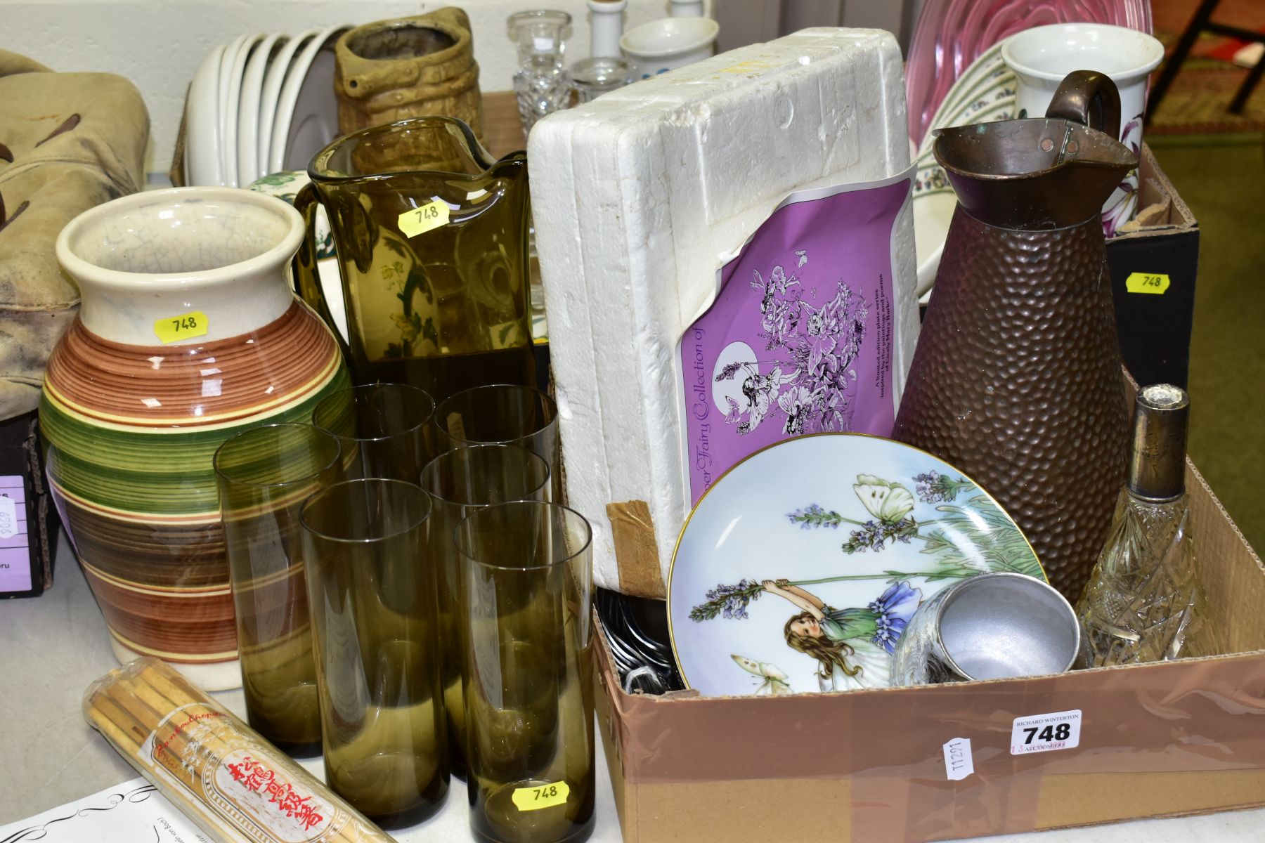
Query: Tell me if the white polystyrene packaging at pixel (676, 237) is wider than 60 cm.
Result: No
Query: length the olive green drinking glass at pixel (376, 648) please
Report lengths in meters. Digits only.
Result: 0.166
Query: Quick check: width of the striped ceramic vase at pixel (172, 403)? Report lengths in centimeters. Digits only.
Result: 13.1
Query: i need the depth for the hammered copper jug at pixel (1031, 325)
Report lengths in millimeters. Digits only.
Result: 912
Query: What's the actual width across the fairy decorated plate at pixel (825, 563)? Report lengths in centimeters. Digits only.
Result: 17.6
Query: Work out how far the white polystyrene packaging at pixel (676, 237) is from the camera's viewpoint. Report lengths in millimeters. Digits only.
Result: 895
